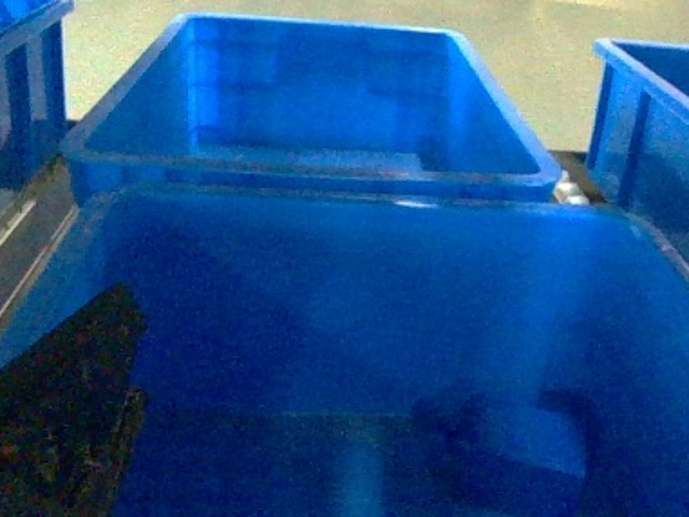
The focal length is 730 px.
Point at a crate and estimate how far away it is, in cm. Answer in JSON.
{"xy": [232, 100], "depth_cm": 86.1}
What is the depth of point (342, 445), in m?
0.457
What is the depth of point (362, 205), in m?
0.427
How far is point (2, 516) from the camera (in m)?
0.068
